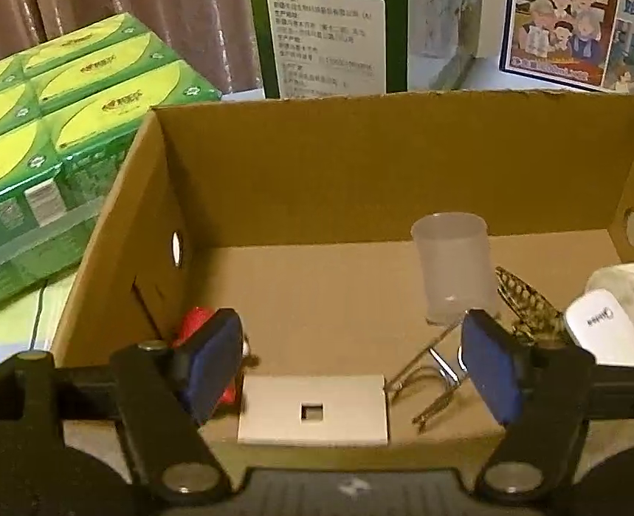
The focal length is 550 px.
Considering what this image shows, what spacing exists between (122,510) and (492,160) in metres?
0.34

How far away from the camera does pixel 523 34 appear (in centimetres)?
52.4

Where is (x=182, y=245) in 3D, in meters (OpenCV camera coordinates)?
(-0.096, -0.007, 0.387)

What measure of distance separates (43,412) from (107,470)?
20mm

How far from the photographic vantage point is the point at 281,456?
7.10 inches

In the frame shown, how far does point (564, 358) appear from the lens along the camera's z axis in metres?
0.09

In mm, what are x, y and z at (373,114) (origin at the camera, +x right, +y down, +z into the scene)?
(34, -86, 324)

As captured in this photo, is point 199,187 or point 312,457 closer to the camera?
point 312,457

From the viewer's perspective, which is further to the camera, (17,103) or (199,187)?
(17,103)

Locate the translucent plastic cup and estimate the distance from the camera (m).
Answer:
(454,267), 0.369 m

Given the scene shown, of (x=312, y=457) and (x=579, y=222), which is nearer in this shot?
(x=312, y=457)

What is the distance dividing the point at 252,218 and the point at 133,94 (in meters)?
0.14

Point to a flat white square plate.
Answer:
(315,409)

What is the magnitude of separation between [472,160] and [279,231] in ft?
0.49

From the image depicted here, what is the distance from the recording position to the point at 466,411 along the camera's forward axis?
1.034 feet

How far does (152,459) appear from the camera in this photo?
69 mm

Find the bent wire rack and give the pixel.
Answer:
[435,371]

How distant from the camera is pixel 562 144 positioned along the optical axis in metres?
0.34

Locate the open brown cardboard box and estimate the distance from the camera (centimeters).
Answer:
(398, 167), 35.4 centimeters

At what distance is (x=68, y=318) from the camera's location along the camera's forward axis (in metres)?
0.22

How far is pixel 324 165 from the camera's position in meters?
0.36
